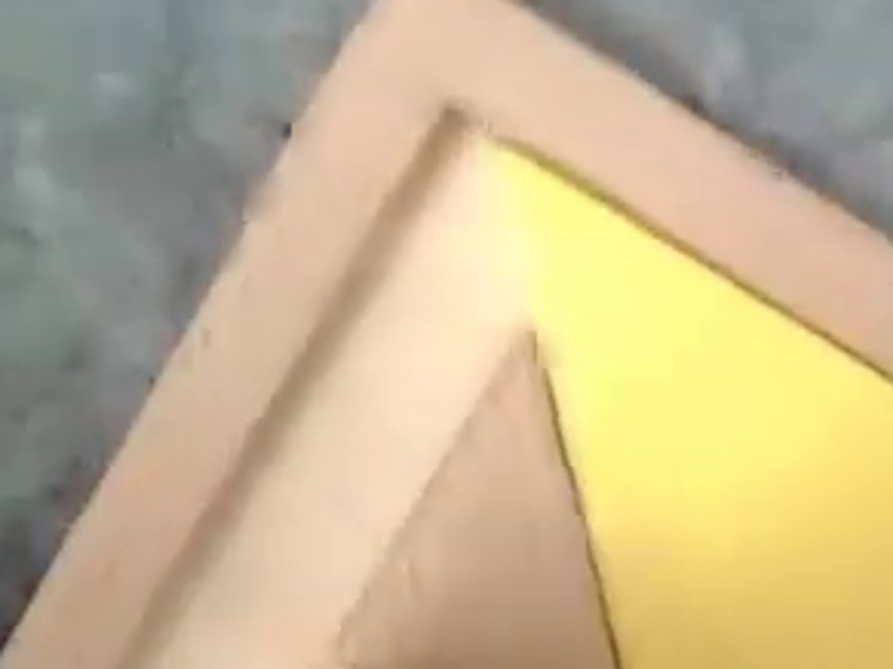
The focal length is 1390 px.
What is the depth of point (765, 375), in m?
0.123
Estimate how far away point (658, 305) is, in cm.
12.2
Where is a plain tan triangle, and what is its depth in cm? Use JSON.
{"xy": [477, 615], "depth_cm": 13.1}
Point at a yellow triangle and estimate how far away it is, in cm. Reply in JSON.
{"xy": [879, 630], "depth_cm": 12.6}
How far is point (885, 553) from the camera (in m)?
0.125
